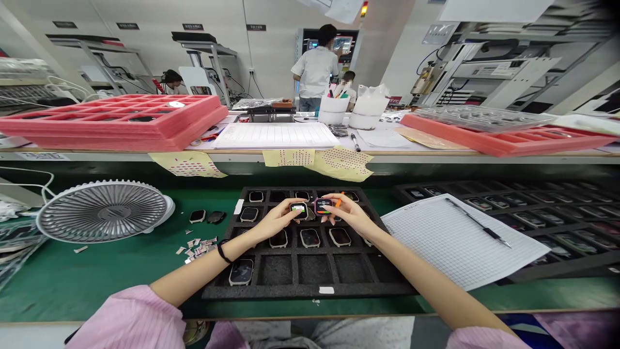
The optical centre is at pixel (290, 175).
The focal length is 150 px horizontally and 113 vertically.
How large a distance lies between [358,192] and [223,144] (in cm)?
41.4

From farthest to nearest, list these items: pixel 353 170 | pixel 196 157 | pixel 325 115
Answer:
pixel 325 115 → pixel 353 170 → pixel 196 157

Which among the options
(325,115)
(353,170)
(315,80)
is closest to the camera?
(353,170)

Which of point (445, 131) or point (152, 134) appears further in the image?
point (445, 131)

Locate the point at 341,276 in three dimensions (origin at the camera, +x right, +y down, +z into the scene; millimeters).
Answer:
(93, 245, 282)

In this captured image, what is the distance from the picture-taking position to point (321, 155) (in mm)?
377

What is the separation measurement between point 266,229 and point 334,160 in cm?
26.2

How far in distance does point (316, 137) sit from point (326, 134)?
0.04 metres

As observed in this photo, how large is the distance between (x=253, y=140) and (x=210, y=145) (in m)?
0.10

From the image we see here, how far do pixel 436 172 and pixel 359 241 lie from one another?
1522 mm

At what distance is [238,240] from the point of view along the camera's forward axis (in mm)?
274

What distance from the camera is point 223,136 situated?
40.6cm

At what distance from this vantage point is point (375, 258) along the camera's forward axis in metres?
0.30

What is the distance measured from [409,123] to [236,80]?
307.3 cm

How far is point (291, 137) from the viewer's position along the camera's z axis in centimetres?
40.7

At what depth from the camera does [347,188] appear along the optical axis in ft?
1.56

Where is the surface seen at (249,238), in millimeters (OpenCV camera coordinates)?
(-73, 150, 277)

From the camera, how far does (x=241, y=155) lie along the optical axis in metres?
0.38

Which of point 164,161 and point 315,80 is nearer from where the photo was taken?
point 164,161

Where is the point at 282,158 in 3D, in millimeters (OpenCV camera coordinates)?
(-18, -56, 380)

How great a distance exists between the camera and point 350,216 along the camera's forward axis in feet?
0.96

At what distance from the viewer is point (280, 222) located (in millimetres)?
297
